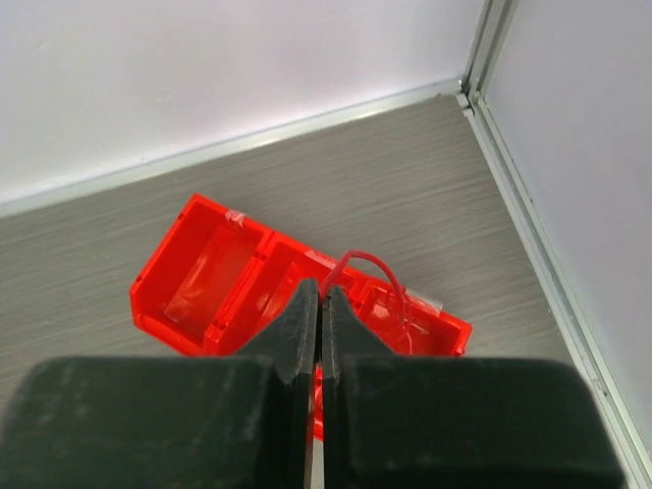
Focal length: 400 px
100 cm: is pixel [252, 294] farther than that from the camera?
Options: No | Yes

No

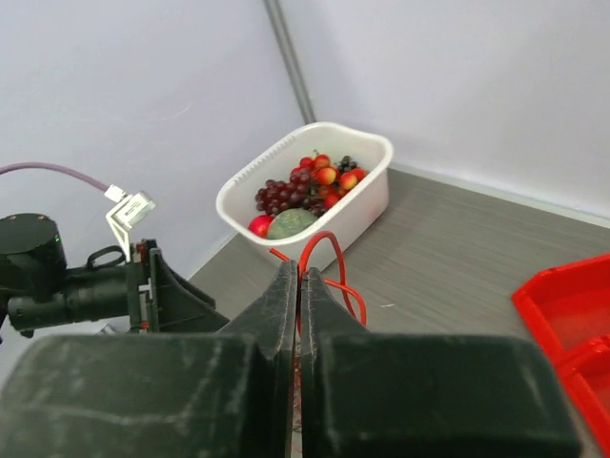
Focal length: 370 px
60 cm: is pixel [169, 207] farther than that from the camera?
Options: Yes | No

Yes

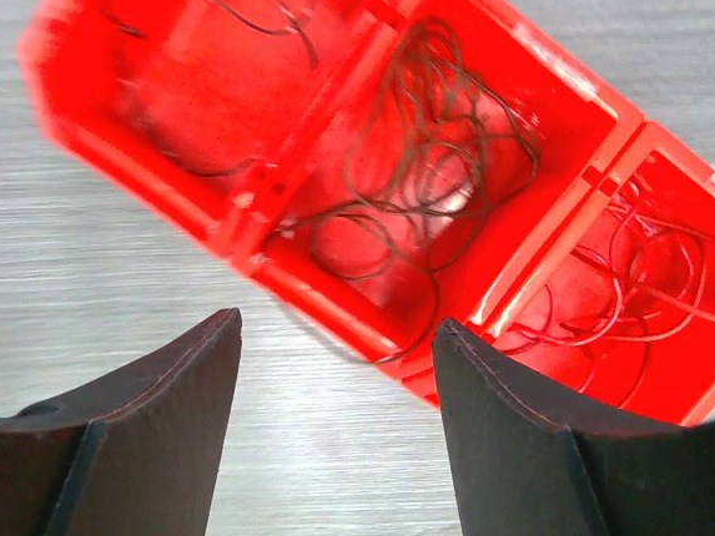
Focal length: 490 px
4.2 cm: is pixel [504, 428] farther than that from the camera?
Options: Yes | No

Yes

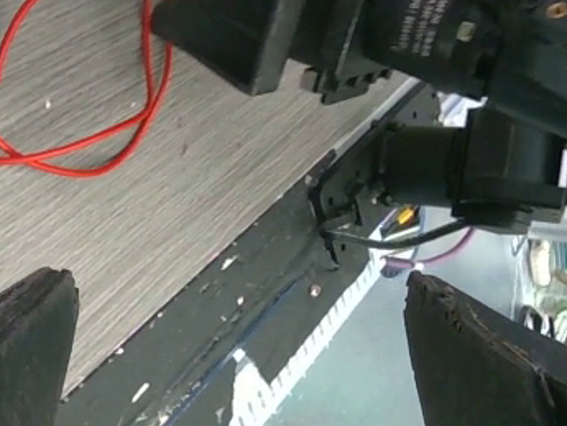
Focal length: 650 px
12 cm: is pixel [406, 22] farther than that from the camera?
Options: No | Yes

Yes

